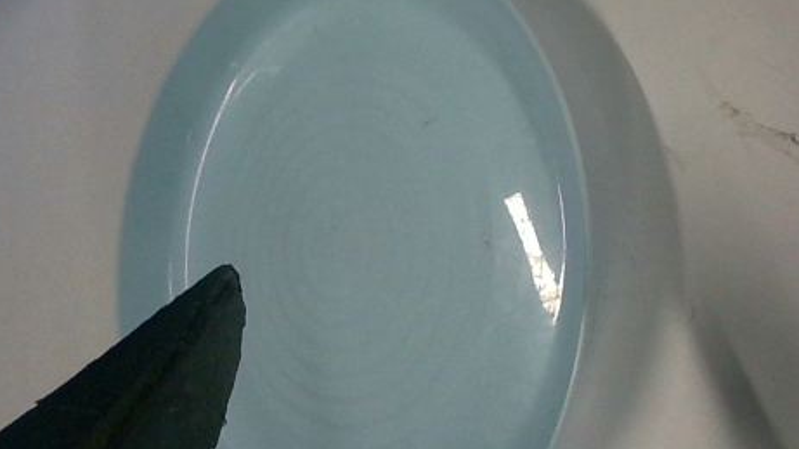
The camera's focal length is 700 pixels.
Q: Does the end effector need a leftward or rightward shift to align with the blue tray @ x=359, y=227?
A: Left!
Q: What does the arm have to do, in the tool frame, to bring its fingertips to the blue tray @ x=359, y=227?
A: Left by 1.7 inches; down by 2.2 inches; forward by 3.4 inches
